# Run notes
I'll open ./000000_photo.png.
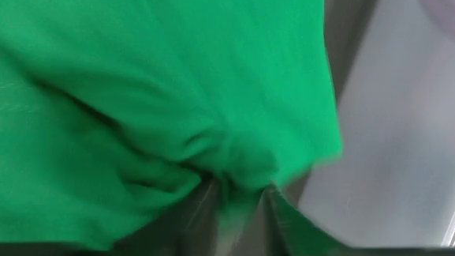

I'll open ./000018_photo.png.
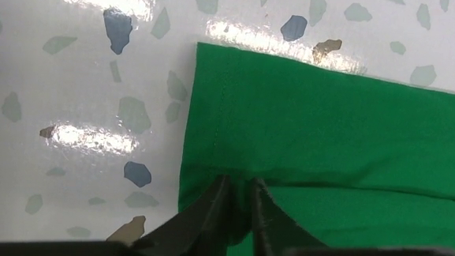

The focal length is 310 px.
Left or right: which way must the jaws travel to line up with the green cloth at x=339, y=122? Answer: Right
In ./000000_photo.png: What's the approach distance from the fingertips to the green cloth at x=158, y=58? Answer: 3.5cm
